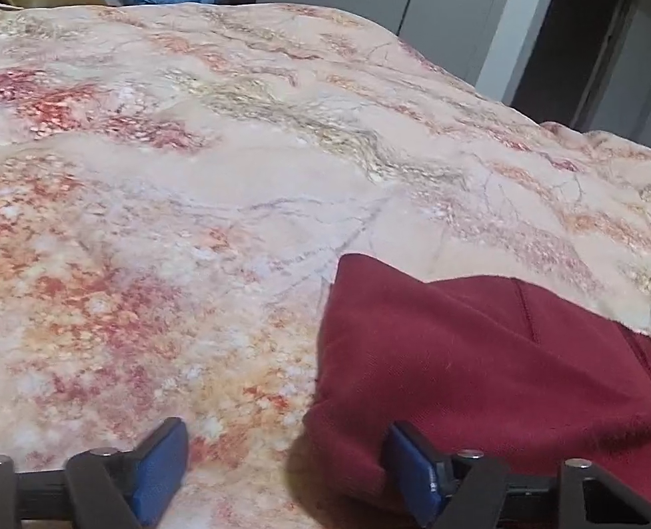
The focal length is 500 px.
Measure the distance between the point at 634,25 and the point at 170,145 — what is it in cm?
411.8

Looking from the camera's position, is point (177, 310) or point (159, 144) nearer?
point (177, 310)

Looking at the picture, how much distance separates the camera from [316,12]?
4.385 feet

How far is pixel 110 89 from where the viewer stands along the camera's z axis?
395 millimetres

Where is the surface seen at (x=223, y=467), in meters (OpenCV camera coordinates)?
(-0.030, 0.060, 0.138)

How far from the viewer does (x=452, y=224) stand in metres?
0.36

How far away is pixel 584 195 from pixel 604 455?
1.844ft

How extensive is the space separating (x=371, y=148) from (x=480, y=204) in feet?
0.37

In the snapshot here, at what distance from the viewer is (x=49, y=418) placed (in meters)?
0.13

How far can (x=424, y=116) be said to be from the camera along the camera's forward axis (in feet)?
2.45

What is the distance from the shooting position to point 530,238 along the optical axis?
0.39 meters

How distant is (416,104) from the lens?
2.641 feet

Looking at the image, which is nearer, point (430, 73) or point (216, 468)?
point (216, 468)

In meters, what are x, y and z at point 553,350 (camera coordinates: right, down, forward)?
(0.123, 0.043, 0.245)

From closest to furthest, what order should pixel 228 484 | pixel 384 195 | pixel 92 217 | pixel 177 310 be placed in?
1. pixel 228 484
2. pixel 177 310
3. pixel 92 217
4. pixel 384 195

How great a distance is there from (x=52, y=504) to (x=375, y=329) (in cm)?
13.5

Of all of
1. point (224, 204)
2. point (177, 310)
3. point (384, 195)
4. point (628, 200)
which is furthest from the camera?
point (628, 200)

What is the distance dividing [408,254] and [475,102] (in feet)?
3.08

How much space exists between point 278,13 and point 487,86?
1.60 meters

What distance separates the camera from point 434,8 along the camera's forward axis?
2.33 meters

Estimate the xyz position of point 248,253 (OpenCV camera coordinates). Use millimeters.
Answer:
(-38, -6, 243)

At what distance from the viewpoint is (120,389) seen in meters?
0.15

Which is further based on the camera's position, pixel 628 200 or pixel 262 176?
pixel 628 200
